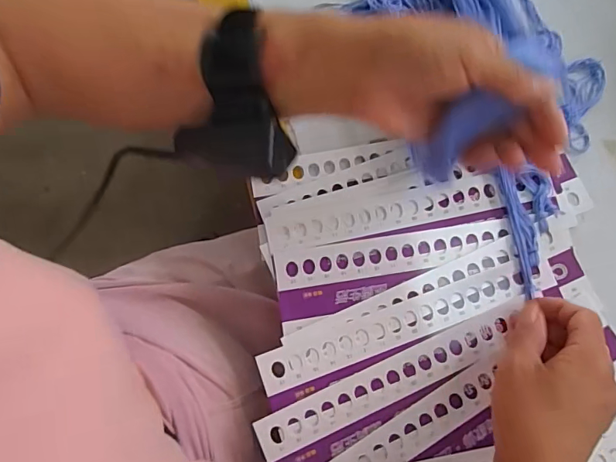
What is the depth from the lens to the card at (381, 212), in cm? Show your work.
Edge pixels: (266, 235), (495, 182)
Actual span across the view ≈ 19.4 cm
Apparent span = √((495 − 266)² + (235 − 182)²) = 235 px
Focal length ≈ 450 px
Depth = focal length × actual span ÷ apparent span = 450 × 19.4 ÷ 235 = 37.1 cm
